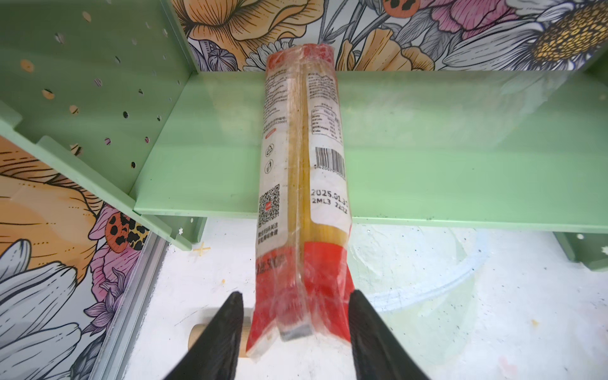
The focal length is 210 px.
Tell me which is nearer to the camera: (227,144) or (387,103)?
(227,144)

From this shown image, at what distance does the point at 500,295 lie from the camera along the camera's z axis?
251 mm

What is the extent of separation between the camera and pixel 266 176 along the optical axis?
0.163m

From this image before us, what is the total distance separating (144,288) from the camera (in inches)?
11.04

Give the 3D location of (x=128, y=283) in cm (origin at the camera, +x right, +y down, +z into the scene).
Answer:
(-25.1, 14.1, 31.9)

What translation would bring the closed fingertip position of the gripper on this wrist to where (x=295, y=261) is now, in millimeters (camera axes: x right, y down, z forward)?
(0, -11, 22)

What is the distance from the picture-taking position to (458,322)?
239 mm

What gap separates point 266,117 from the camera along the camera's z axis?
0.202 meters

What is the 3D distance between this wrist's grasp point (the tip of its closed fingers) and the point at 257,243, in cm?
5.6

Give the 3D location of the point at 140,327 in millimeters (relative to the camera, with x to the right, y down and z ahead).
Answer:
(-183, 159, 250)

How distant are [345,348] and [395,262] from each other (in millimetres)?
114

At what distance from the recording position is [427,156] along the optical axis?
20.2cm

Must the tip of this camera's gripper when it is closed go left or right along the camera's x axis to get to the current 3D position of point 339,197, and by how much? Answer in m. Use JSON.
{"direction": "right", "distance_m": 0.029}

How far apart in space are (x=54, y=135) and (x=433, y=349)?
372 millimetres

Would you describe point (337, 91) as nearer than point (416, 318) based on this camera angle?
Yes

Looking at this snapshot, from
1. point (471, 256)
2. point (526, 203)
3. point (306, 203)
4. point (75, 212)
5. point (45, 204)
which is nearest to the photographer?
point (306, 203)

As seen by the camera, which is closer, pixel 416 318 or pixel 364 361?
pixel 364 361

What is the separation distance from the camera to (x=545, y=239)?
0.282 meters

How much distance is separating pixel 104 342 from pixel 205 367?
351 mm

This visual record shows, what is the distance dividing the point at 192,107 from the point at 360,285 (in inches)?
11.28

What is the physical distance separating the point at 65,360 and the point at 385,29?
56.7 cm

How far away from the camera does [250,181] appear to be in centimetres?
19.7

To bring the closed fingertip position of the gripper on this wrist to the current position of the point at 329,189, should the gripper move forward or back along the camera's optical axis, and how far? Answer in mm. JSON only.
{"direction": "forward", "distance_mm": 46}

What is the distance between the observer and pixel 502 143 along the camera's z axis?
0.206 m

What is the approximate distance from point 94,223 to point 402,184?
35.8 cm

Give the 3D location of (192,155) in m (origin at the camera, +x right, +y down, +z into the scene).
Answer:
(-0.105, -0.026, 0.216)

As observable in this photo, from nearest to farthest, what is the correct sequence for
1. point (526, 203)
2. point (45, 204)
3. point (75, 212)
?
point (526, 203)
point (45, 204)
point (75, 212)
